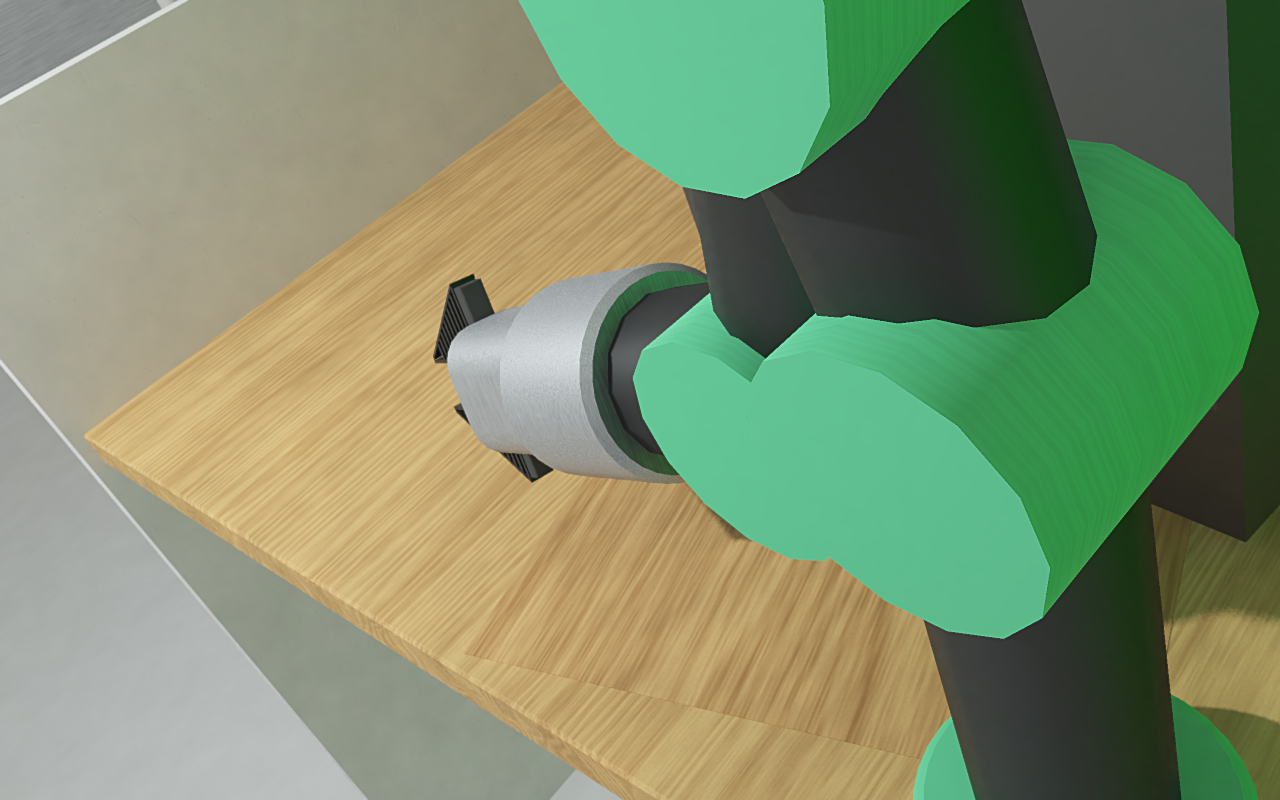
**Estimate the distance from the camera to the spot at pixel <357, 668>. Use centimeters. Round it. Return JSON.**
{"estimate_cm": 106}

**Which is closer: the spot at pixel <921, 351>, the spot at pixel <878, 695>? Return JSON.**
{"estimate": "spot at pixel <921, 351>"}

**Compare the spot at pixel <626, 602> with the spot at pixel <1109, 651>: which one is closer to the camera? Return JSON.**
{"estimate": "spot at pixel <1109, 651>"}

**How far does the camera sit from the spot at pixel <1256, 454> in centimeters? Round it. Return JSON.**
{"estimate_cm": 41}

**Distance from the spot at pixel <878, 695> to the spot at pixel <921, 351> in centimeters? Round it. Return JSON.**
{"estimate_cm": 26}

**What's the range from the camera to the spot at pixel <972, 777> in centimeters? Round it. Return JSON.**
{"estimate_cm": 32}

